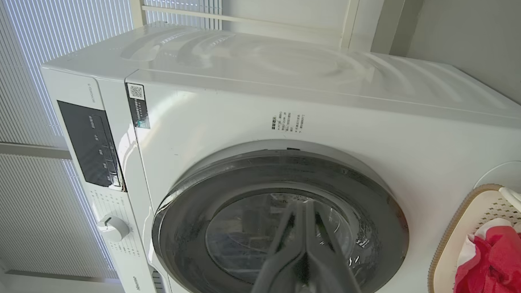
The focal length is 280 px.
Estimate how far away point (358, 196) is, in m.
0.444
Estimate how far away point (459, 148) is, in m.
0.443
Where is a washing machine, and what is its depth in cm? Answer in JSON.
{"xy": [227, 125], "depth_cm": 41.4}
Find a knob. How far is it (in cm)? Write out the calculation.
Position in the image: (113, 228)
Opposite edges: (103, 217), (121, 239)
Span in pixels = √((121 − 103)² + (239 − 217)²) = 28 px
True span ≈ 5.1 cm
Distance = focal length × true span ÷ span in pixels = 280 × 5.1 ÷ 28 = 51.0 cm
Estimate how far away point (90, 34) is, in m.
1.092
